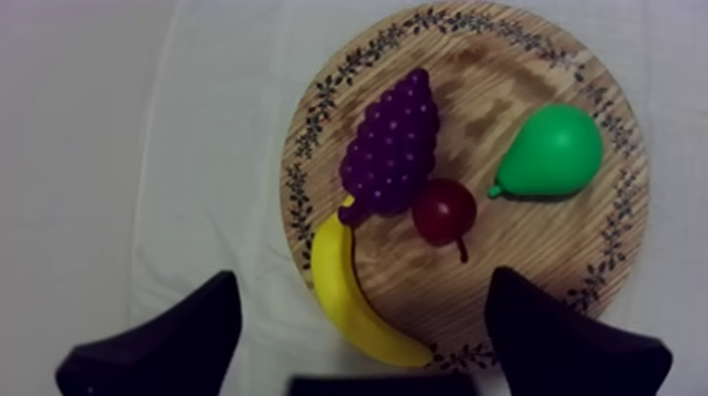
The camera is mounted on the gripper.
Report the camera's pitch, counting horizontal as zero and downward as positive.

About 67 degrees

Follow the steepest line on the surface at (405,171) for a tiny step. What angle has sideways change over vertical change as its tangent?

About 49 degrees

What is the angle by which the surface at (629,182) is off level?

About 7 degrees

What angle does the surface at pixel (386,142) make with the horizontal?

About 13 degrees

